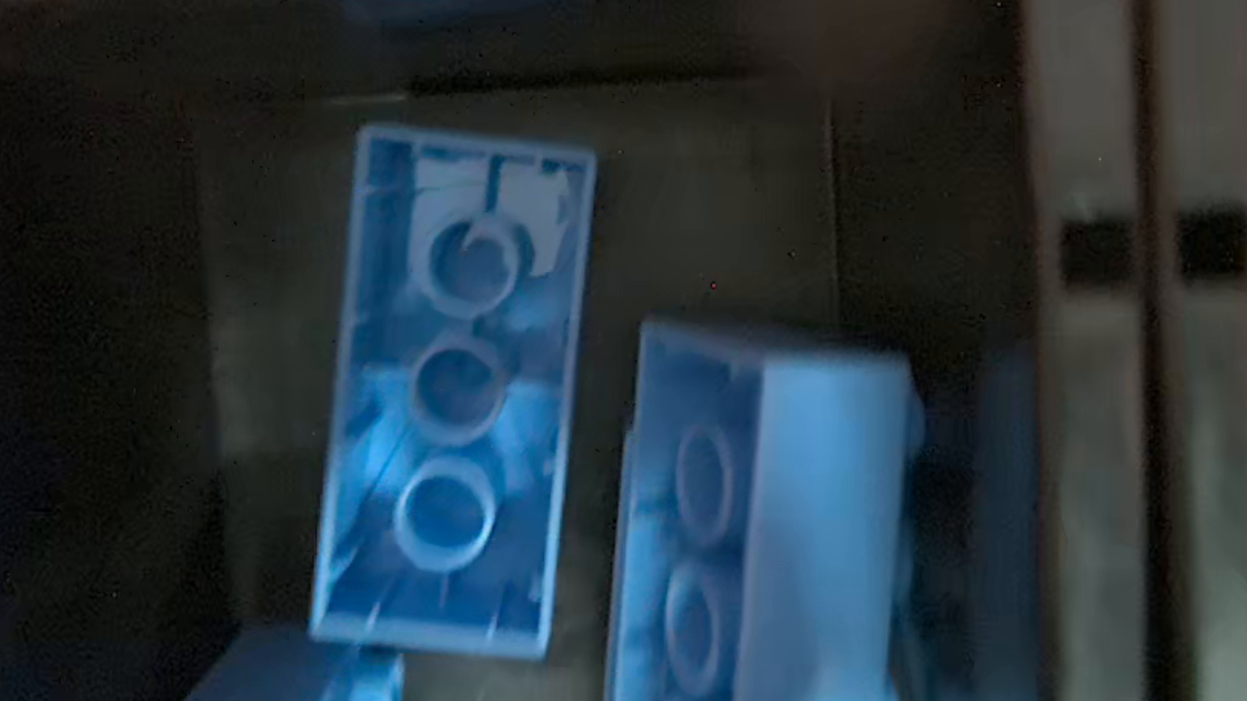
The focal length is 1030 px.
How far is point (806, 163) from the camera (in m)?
0.164
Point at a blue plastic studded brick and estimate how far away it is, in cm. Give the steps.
Position in the image: (468, 211)
Endpoints: (337, 380), (571, 403)
Span in pixels = √((571 − 337)² + (403 − 380)²) = 235 px
Physical span ≈ 3.2 cm
Distance = focal length × physical span ÷ span in pixels = 1030 × 3.2 ÷ 235 = 14.0 cm
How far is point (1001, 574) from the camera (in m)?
0.101
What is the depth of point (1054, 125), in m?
0.091
